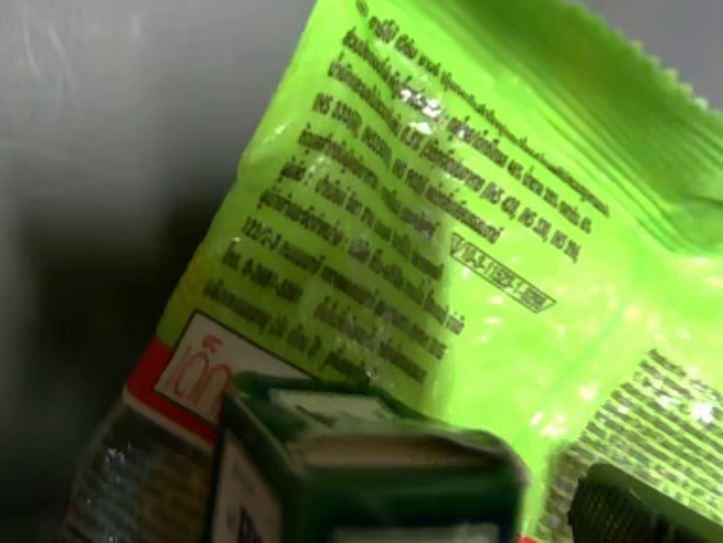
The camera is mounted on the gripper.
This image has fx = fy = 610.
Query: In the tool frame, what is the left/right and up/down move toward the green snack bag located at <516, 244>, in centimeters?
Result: Right: 4.1 cm, then up: 3.4 cm
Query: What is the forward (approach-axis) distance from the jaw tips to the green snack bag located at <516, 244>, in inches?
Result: ~0.8 in
